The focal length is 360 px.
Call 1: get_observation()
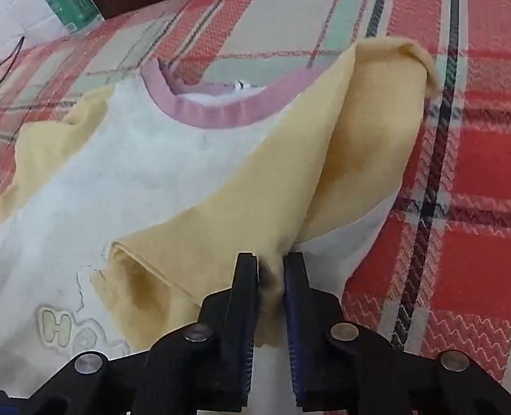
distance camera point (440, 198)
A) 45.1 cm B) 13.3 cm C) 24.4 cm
B
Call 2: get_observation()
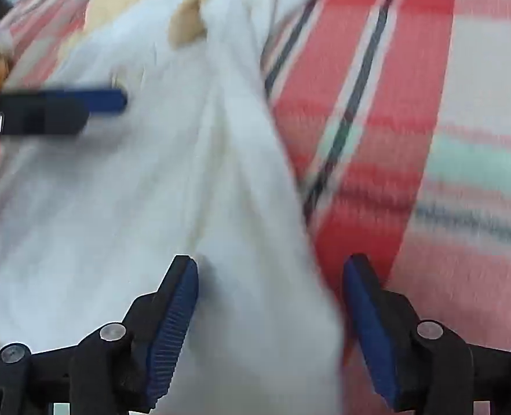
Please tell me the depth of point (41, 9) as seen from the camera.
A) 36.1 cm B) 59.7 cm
B
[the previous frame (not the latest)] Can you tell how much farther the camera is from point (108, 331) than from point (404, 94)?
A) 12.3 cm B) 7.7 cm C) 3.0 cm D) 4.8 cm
C
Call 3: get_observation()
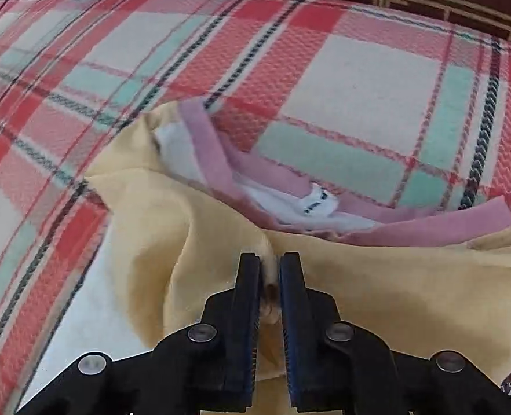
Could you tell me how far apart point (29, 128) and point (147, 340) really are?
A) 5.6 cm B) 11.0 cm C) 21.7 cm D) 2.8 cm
C
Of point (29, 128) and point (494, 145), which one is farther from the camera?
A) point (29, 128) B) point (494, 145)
A
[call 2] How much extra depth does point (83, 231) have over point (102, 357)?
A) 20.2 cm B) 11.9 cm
B
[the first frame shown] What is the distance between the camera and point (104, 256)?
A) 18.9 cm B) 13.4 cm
A
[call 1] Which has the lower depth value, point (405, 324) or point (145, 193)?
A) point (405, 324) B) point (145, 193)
A
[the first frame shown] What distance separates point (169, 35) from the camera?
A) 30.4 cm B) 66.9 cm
A
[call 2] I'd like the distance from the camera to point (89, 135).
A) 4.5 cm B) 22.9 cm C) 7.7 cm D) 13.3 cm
B
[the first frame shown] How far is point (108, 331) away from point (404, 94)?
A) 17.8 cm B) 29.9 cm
A
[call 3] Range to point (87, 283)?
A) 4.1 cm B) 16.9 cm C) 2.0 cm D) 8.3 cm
B
